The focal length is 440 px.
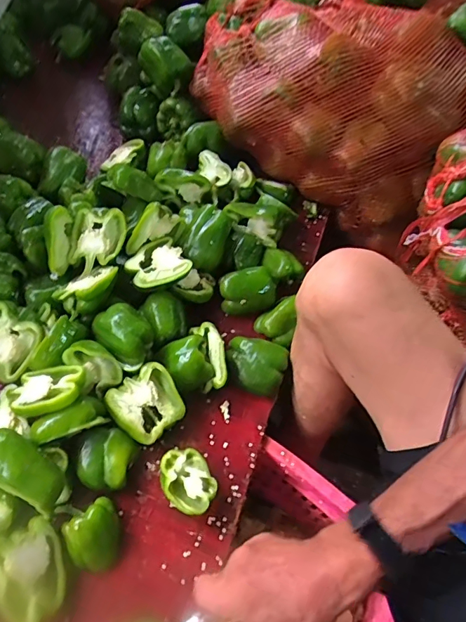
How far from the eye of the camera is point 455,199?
59.8 cm

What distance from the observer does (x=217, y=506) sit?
498 millimetres

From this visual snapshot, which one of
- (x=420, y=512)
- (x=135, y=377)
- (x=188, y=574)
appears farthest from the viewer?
(x=135, y=377)

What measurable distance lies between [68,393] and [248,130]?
0.482 meters

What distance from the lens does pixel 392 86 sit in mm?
684

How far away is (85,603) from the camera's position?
43.0 cm

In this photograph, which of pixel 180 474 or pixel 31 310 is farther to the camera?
pixel 31 310

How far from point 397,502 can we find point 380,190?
19.65 inches

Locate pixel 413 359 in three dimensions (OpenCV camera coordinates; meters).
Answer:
(0.164, 0.045, 0.420)

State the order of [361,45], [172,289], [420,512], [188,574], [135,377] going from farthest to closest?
[361,45], [172,289], [135,377], [188,574], [420,512]

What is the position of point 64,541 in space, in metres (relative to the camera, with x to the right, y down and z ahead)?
(-0.178, 0.242, 0.444)

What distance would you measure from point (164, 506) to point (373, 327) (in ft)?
0.993

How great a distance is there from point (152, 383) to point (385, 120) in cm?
51.2

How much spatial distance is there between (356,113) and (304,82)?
0.288 ft

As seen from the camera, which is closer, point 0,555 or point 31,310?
point 0,555

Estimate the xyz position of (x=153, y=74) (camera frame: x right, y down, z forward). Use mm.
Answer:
(-135, -394, 739)

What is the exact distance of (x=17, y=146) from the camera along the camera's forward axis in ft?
2.248

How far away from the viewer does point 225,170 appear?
0.713m

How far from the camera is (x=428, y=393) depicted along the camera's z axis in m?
0.423

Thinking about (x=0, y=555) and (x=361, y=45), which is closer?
(x=0, y=555)

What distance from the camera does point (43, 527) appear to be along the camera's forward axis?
441 millimetres

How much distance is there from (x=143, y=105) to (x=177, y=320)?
39.2 cm

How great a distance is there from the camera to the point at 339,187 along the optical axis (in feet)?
2.350
